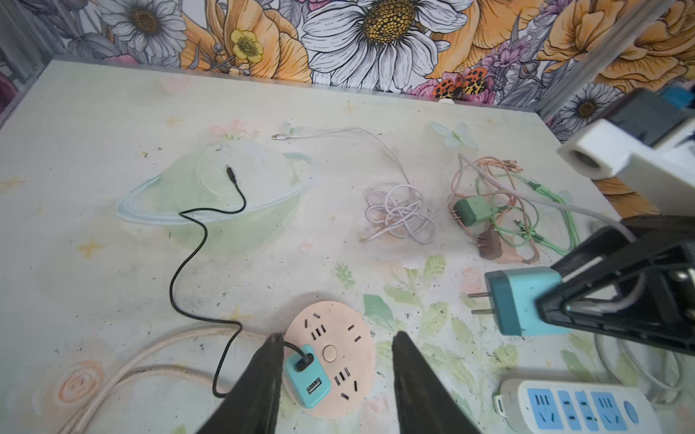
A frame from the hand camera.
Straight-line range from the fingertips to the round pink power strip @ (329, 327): 186mm.
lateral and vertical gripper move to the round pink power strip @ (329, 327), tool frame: 12mm left and 140mm down.
